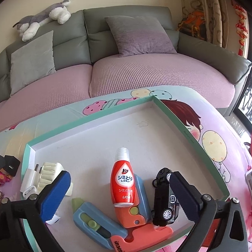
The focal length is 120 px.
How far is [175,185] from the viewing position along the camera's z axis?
3.51 inches

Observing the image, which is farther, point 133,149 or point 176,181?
point 133,149

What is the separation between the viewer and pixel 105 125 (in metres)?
0.23

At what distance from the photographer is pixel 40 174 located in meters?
0.12

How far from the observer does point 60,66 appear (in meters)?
0.68

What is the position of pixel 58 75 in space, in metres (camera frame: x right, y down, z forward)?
(-0.383, -0.301, 0.562)

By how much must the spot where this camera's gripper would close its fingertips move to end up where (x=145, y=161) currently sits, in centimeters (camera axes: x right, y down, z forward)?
(3.6, 0.5, 5.0)

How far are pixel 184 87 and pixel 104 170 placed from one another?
34.0cm

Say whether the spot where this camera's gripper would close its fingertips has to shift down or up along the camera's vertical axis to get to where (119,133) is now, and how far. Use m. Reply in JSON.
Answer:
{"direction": "up", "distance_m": 0.034}

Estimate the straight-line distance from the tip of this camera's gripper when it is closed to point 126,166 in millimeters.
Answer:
9

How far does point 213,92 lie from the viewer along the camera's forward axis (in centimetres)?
43.3

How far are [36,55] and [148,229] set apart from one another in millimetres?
960

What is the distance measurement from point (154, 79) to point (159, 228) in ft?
1.36

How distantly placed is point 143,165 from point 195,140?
0.09m

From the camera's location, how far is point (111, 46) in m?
0.69

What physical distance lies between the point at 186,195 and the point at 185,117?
0.19 metres

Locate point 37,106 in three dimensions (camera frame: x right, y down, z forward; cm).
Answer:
(-33.5, -8.3, 36.0)

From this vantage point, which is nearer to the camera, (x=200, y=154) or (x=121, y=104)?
(x=200, y=154)

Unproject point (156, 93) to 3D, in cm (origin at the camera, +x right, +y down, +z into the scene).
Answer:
(8.0, -8.6, 30.2)

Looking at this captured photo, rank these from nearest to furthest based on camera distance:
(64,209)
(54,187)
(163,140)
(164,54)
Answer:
(54,187) < (64,209) < (163,140) < (164,54)

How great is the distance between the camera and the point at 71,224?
0.11m

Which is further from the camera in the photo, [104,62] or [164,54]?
[164,54]

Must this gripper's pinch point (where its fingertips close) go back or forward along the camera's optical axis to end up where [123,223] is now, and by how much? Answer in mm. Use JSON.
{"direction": "back", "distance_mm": 26}

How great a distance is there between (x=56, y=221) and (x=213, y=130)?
32.2cm

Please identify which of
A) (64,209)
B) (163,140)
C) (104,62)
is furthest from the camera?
(104,62)

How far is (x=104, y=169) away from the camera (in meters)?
0.17

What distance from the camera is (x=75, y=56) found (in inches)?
27.15
